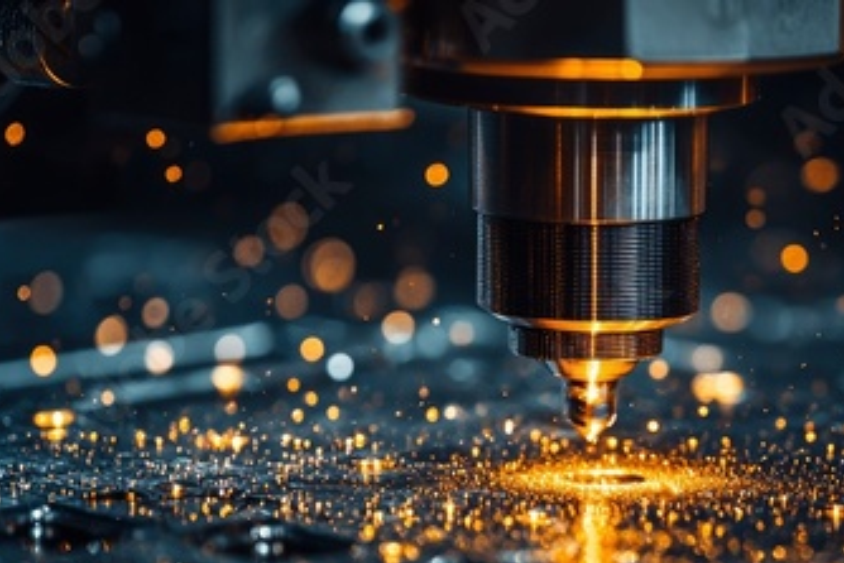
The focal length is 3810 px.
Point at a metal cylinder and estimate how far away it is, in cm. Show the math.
Location: (587, 231)
Endpoints: (574, 119), (602, 357)
Size in pixels = √((602 - 574)² + (357 - 119)²) = 240 px
True size ≈ 4.7 cm
Depth = focal length · true size / size in pixels = 3810 · 4.7 / 240 = 74.6 cm
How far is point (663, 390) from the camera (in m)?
0.917
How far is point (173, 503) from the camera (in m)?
0.789
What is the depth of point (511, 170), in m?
0.745
